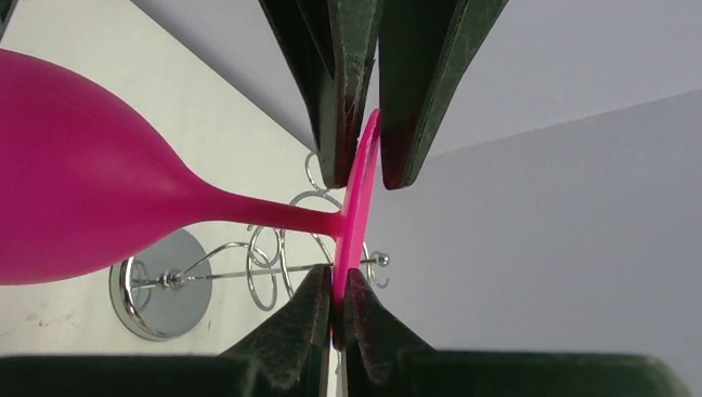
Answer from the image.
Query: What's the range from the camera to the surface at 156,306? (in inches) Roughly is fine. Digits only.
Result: 22
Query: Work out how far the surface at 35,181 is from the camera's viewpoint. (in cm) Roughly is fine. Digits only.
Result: 13
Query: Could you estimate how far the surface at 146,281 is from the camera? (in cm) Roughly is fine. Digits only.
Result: 55
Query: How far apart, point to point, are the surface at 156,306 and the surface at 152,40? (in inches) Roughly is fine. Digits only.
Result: 14
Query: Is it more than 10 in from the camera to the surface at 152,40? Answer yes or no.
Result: yes
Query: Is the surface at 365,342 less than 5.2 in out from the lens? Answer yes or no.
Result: yes
